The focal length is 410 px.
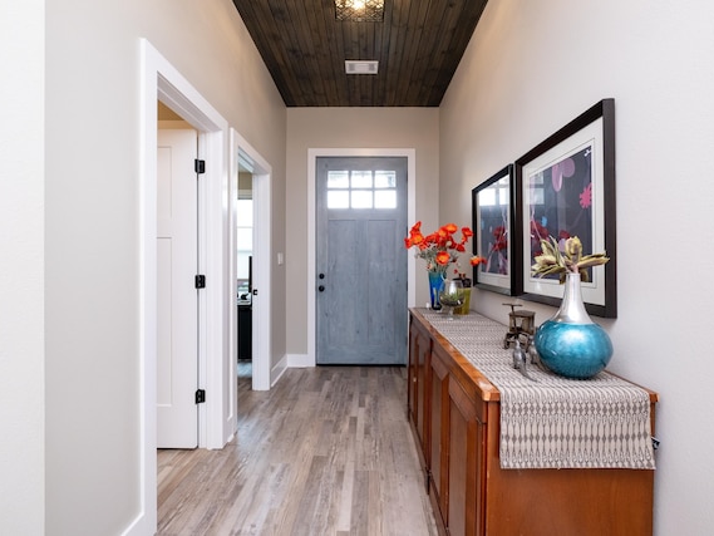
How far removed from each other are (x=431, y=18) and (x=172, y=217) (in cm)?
219

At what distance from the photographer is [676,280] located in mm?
998

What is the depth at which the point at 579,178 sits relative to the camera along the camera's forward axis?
56.8 inches

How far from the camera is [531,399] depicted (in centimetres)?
101

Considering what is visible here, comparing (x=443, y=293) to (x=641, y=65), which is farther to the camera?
(x=443, y=293)

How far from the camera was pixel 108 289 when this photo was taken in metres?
1.40

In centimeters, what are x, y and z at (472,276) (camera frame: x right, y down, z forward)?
(83, 6, 294)

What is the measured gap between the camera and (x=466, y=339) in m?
1.78

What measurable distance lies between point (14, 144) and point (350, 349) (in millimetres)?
3816

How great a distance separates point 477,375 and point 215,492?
161 centimetres

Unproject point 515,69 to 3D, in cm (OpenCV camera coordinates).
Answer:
(82, -102, 212)

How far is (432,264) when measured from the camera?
2.69 m

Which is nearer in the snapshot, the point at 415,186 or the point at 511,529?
the point at 511,529

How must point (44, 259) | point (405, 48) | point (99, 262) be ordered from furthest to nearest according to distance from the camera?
point (405, 48), point (99, 262), point (44, 259)

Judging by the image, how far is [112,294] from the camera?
1.42m

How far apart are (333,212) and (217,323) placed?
7.56 ft

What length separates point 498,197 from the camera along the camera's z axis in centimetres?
233

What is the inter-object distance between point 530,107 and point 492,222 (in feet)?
2.33

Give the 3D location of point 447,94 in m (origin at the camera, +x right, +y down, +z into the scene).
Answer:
(0.88, -1.69, 3.97)

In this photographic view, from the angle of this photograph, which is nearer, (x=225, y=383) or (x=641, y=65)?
(x=641, y=65)

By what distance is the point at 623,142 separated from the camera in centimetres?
121

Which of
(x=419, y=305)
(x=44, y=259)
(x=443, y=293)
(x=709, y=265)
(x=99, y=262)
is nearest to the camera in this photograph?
(x=709, y=265)

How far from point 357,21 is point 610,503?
3029 millimetres
